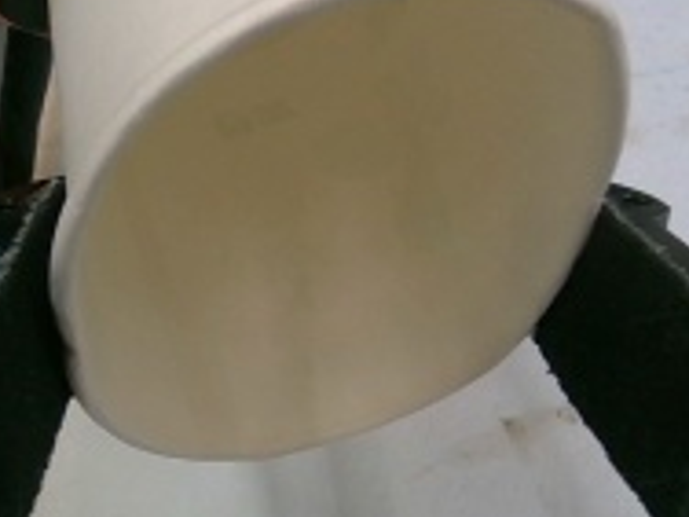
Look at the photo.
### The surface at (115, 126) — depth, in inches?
Roughly 2.7 in

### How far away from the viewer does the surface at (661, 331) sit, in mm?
Roughly 87 mm

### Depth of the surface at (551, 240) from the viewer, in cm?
Roughly 9.6 cm

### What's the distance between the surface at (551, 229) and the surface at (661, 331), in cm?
Roughly 1.7 cm

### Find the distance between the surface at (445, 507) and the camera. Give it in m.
Roughly 0.213 m

